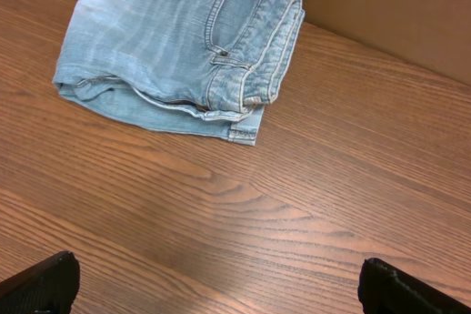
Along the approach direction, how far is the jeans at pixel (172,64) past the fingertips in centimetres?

29

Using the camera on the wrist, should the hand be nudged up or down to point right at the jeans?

up

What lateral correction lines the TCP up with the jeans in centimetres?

6 left

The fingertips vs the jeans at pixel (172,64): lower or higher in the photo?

lower

